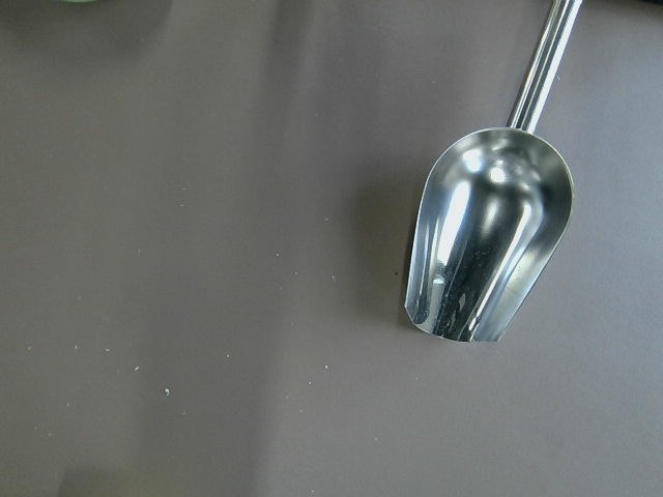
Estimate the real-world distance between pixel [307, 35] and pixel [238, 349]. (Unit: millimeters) 236 millimeters
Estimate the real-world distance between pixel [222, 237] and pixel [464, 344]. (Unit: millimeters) 191 millimeters
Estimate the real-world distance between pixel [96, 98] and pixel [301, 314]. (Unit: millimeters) 217 millimeters
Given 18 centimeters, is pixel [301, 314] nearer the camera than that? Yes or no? no
